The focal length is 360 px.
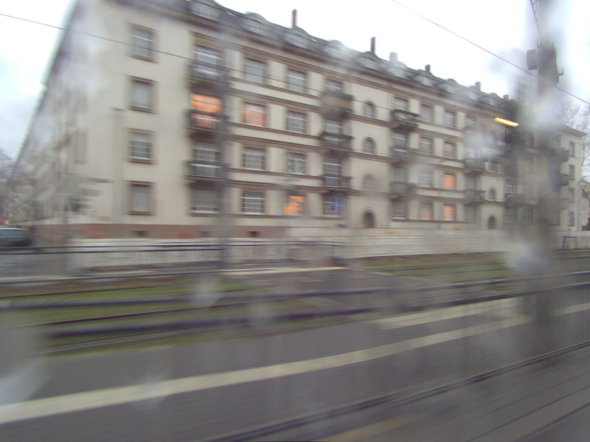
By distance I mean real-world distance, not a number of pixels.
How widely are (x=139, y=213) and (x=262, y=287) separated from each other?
54.6ft

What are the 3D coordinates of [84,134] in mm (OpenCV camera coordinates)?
(-12556, -4974, 21685)

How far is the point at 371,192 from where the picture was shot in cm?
3290

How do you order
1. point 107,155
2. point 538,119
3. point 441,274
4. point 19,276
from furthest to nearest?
point 107,155 → point 441,274 → point 19,276 → point 538,119

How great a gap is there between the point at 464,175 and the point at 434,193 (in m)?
5.97

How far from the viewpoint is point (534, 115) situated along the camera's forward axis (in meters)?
4.24

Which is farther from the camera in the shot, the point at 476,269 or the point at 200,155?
the point at 200,155

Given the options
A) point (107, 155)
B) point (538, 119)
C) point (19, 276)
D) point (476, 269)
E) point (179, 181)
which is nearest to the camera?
point (538, 119)

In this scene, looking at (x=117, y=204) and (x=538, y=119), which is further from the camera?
(x=117, y=204)

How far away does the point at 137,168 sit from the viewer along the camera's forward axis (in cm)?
2288

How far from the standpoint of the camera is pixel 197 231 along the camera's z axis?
24.7 metres

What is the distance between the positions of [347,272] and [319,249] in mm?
2023

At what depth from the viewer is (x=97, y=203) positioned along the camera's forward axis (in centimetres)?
2170

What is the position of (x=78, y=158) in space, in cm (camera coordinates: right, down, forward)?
(-1360, -379, 2277)

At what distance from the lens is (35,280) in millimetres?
9469

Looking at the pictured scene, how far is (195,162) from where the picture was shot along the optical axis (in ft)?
81.8

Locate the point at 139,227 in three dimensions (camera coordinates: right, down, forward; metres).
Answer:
(-9.88, 0.37, 22.95)

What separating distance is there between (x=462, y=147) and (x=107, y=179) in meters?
34.8

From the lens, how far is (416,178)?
35.9 m

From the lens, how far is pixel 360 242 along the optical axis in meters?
17.7

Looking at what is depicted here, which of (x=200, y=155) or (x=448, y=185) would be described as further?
(x=448, y=185)

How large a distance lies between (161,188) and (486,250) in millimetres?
20706

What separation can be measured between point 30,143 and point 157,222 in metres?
47.0
